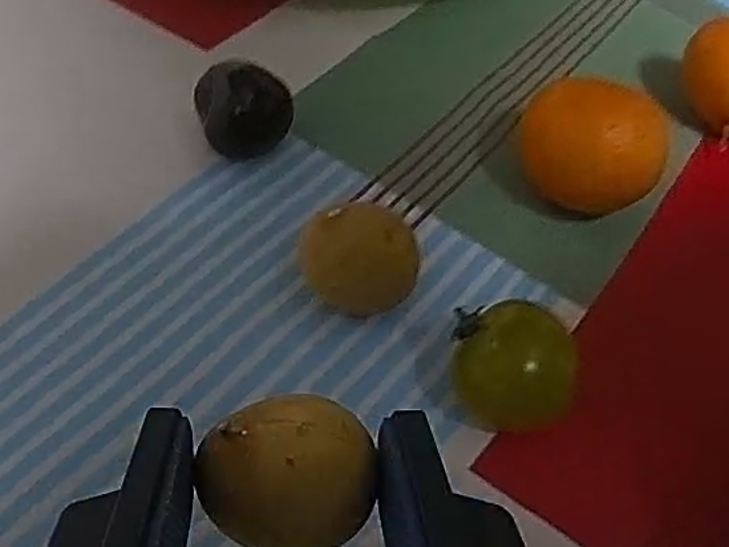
**left or right: which way does the green fruit at 510,365 go to reach the dark round fruit at 244,108?**
left

**Picture-wise, does getting the dark round fruit at 244,108 to the green fruit at 510,365 require moving it down or up?**
down

**is the dark round fruit at 244,108 less than 1 cm across**
no

